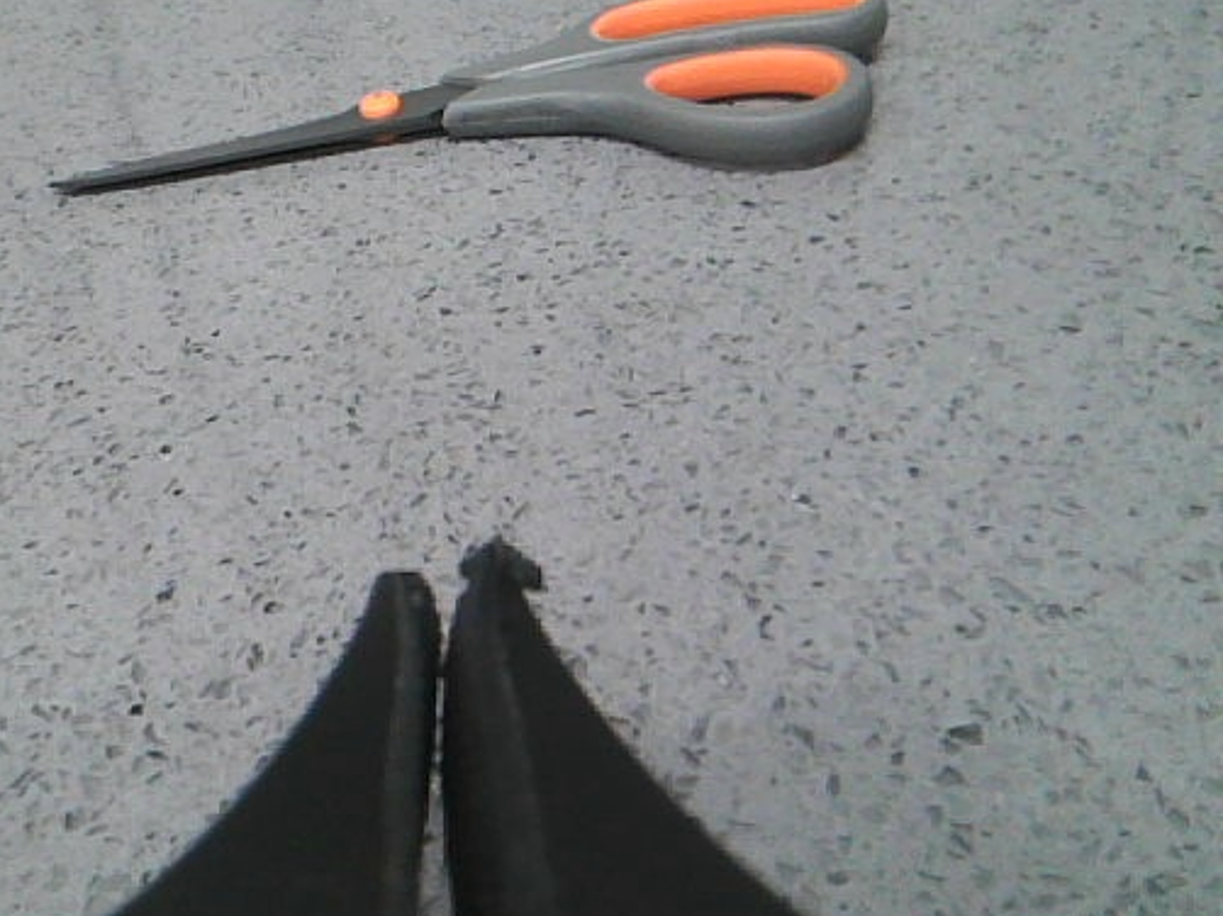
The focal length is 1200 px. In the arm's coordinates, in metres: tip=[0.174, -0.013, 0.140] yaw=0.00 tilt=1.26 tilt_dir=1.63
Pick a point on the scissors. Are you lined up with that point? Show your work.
Scissors: at (605, 71)
Going straight down, the gripper lands at: (488, 863)
Error right in the picture ~ 0.033 m
Error up in the picture ~ 0.185 m
Picture right, in the arm's axes = (cos(yaw), sin(yaw)) = (cos(0.00), sin(0.00)) = (1.000, 0.000)
Picture up, in the arm's axes = (-sin(yaw), cos(yaw)) = (0.000, 1.000)
Move = error right * picture right + error up * picture up = 0.033 * (1.000, 0.000) + 0.185 * (0.000, 1.000) = (0.033, 0.185) m
Goal = tip + move = (0.174, -0.013) + (0.033, 0.185) = (0.207, 0.172) m
Length of the move = sqrt(0.033**2 + 0.185**2) = 0.188 m
Lined up (within 0.02 m)? 0.188 >= 0.02, so no
